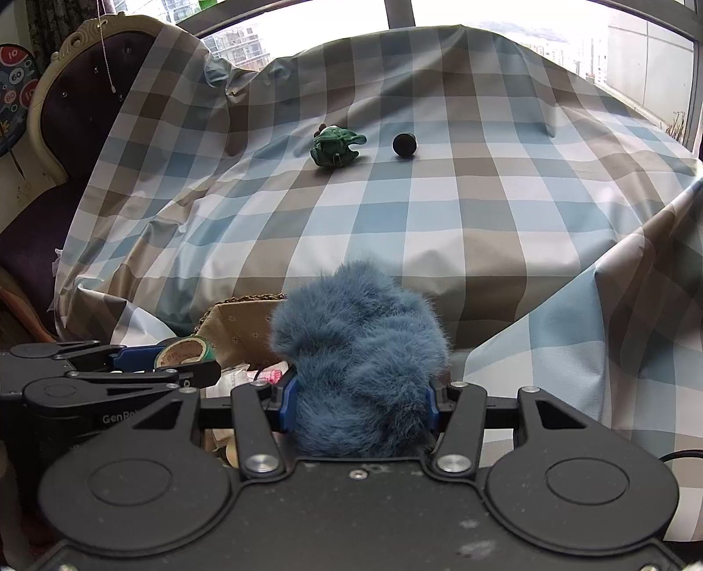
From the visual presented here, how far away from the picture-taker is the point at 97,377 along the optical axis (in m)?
0.128

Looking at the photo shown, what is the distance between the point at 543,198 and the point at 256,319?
370mm

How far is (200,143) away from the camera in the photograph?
2.088ft

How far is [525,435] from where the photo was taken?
0.066 m

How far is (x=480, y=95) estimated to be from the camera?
1.695 ft

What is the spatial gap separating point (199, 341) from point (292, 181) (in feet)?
1.143

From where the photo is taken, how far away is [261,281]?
352mm

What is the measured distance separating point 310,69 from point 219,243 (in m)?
0.463

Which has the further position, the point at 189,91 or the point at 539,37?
the point at 539,37

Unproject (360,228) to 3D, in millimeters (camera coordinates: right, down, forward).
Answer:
(1, -70, 375)

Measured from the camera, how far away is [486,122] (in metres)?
0.507

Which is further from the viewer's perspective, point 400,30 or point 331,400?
point 400,30

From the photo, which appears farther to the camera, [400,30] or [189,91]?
[189,91]

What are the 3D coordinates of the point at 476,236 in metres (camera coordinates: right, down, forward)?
(0.122, -0.055, 0.331)

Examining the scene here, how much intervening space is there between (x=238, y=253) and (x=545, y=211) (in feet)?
1.245

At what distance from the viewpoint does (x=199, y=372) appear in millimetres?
190

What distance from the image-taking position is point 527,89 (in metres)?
0.490

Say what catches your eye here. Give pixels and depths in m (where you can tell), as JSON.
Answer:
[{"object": "dark padded chair", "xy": [66, 145]}, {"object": "ball", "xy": [404, 144], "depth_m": 0.476}, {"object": "fluffy blue plush", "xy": [358, 359], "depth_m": 0.112}, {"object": "toy", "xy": [335, 145], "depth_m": 0.487}]
